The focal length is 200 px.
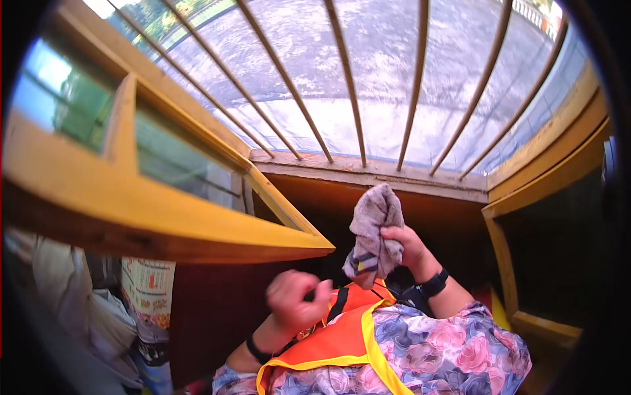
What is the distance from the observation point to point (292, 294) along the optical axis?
0.777 feet

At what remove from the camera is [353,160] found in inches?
24.75

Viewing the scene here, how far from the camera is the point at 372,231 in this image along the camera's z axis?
33.3 cm

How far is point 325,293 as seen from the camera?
25.1cm

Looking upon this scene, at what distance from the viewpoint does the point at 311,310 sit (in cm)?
23.7

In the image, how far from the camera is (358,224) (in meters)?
0.349

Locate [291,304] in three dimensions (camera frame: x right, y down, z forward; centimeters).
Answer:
(-2.5, 15.3, 23.3)

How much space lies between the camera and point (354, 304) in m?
0.458

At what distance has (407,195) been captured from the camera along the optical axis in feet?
1.944

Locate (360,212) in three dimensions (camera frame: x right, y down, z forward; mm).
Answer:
(89, 43, 351)

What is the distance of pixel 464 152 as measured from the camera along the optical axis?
39.2cm

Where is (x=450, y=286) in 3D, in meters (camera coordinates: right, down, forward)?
(0.273, 0.191, 0.287)
